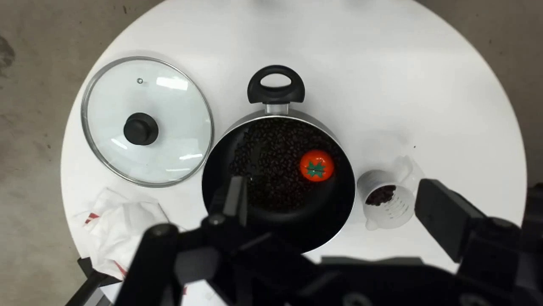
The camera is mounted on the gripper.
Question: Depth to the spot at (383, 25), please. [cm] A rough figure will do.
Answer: Approximately 50 cm.

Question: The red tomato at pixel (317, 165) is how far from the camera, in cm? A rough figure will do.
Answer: Approximately 54 cm.

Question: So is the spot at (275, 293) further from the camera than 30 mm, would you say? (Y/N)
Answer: Y.

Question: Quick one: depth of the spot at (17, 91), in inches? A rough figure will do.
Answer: Approximately 58 in.

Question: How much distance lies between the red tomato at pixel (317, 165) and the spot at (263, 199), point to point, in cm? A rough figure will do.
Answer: Approximately 14 cm.

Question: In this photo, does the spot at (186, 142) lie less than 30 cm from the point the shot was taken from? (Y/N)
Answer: N.

